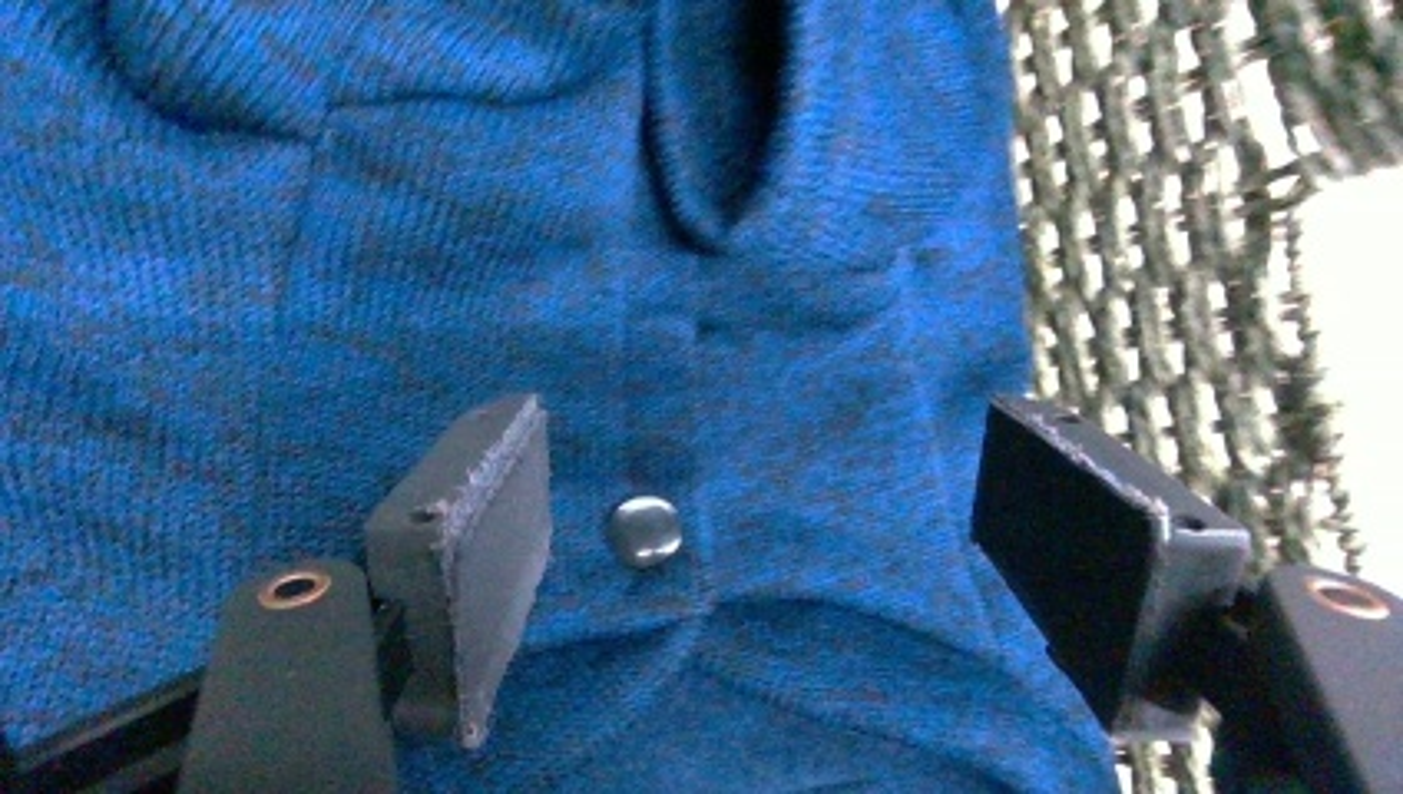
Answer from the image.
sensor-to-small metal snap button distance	119 millimeters.
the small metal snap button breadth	12 millimeters.
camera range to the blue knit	109 millimeters.
